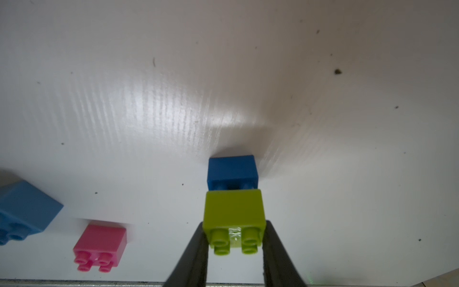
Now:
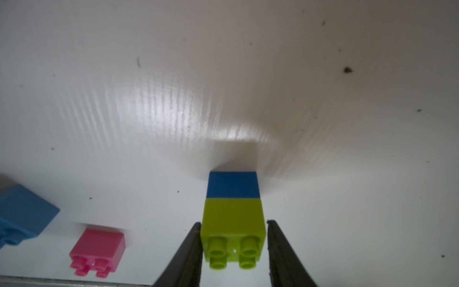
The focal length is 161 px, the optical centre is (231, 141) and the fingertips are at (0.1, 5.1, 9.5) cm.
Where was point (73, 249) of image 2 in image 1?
[77, 244]
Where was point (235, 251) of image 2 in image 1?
[236, 239]
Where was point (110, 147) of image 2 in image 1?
[120, 141]
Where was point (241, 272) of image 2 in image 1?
[244, 256]
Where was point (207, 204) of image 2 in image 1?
[208, 197]
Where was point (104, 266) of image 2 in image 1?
[108, 260]
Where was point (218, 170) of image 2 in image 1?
[218, 155]
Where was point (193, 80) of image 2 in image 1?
[203, 79]
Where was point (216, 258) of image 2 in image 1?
[220, 247]
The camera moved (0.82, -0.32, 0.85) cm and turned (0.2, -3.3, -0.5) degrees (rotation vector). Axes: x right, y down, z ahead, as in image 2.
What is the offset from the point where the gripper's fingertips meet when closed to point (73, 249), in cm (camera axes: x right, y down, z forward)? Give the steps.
Match in image 1: (77, 244)
Lens distortion: small
Without the rotation = (77, 244) rotated by (-0.2, 3.3, 0.5) degrees = (93, 238)
Shift in x = 93 - 73 = 20 px
Pixels from centre = 93 - 231 = -138 px
Depth = (focal length * move right - pixels from centre * move ahead) / shift = (161 * 0.82 - (-138) * 0.85) / 20 = (132.02 - (-117.3)) / 20 = 249.32 / 20 = 12.5 cm
Right of the camera ≈ -12.3 cm
Down from the camera ≈ 7.9 cm
From the fingertips = (right, down, depth) - fingertips = (-12.3, 7.9, 12.5) - (0.1, 5.1, 9.5) = (-12.4, 2.8, 3.0) cm
Is that point where the fingertips would close? no
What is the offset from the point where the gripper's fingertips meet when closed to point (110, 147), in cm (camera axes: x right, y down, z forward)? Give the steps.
Match in image 1: (120, 141)
Lens distortion: small
Without the rotation = (120, 141) rotated by (-0.2, 3.3, 0.5) degrees = (133, 141)
Shift in x = 133 - 110 = 23 px
Pixels from centre = 133 - 231 = -98 px
Depth = (focal length * move right - pixels from centre * move ahead) / shift = (161 * 0.82 - (-98) * 0.85) / 23 = (132.02 - (-83.3)) / 23 = 215.32 / 23 = 9.4 cm
Right of the camera = (x - centre x) * depth / focal length = (110 - 231) * 9.4 / 161 = -7.1 cm
Down from the camera = (y - centre y) * depth / focal length = (147 - 141) * 9.4 / 161 = 0.4 cm
From the fingertips = (right, down, depth) - fingertips = (-7.1, 0.4, 9.4) - (0.1, 5.1, 9.5) = (-7.2, -4.7, -0.1) cm
Is that point where the fingertips would close? no
